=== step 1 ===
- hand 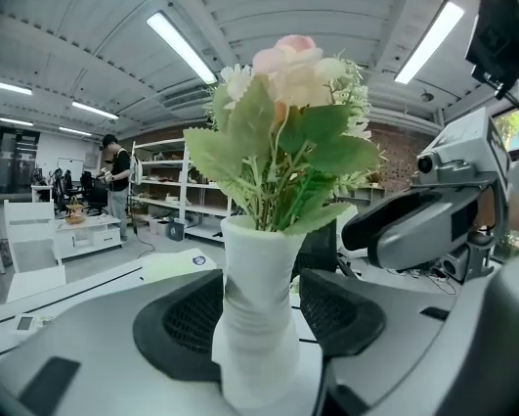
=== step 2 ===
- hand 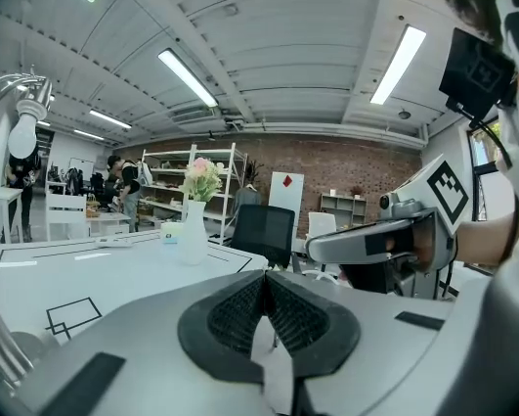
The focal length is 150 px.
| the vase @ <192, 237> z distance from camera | 0.42 m |
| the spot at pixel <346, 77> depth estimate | 1.45 m |
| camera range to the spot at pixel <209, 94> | 1.83 m |
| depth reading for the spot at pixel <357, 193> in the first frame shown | 2.28 m |
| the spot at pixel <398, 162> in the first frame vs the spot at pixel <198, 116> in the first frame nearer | the spot at pixel <398, 162> in the first frame |
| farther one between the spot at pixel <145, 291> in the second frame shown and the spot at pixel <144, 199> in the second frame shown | the spot at pixel <144, 199> in the second frame shown |
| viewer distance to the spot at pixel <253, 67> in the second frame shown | 1.62 m |
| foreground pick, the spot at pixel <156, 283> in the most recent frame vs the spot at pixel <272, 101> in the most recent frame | the spot at pixel <156, 283> in the most recent frame |
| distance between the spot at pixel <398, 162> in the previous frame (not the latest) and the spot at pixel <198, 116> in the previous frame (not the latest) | 4.25 m |
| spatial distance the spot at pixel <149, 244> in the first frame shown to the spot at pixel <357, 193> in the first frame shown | 3.61 m |
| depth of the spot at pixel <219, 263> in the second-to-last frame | 2.00 m |
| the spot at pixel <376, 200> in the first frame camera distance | 2.20 m |
